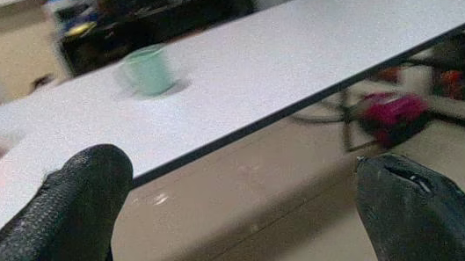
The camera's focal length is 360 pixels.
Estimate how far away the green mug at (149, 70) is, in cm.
70.2
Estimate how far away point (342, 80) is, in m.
0.520
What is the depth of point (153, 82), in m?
0.674
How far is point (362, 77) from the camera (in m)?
0.536
